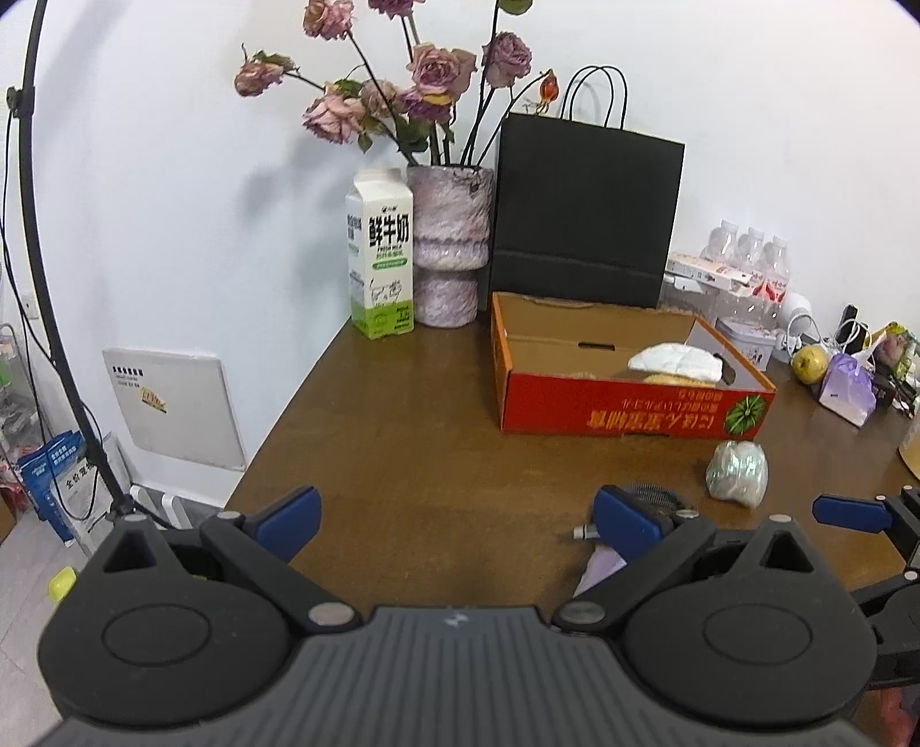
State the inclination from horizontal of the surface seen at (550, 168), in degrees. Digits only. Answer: 87
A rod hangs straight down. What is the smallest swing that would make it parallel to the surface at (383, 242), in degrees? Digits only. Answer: 1
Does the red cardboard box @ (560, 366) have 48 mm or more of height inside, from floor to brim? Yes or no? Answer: yes
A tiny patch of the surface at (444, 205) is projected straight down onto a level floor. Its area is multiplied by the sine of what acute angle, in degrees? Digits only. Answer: 2
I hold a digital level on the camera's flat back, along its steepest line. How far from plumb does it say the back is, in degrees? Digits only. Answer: 30
